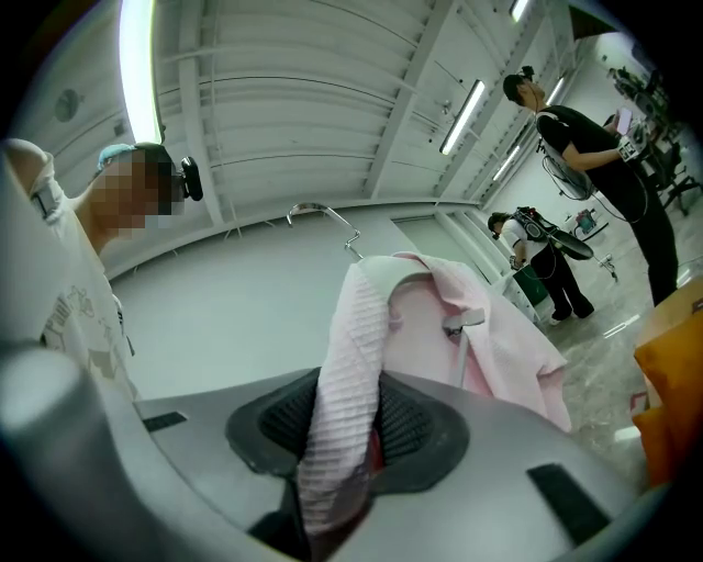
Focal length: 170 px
(1) how far away is the surface at column 473, row 240 from the camera in this shot
Solution: 9.1 feet.
(2) Would you say the surface at column 215, row 188 or the surface at column 392, row 224 is farther from the camera?
Solution: The surface at column 392, row 224.
(3) Tell me how far into the scene the surface at column 391, row 222 sits, measured from the camera.
Solution: 7.2 feet.
(4) At what distance from the camera does the surface at column 438, row 141 appear?
Solution: 6.1 feet.
(5) how far between the surface at column 391, row 222 and the surface at column 473, row 240
Solution: 6.3 feet.
(6) Tell me the distance between the surface at column 392, row 224 and the surface at column 438, row 141.
Solution: 5.0 feet.
(7) What is the direct line distance between the surface at column 404, row 250 and the surface at column 215, row 188?
Solution: 6.9 feet.
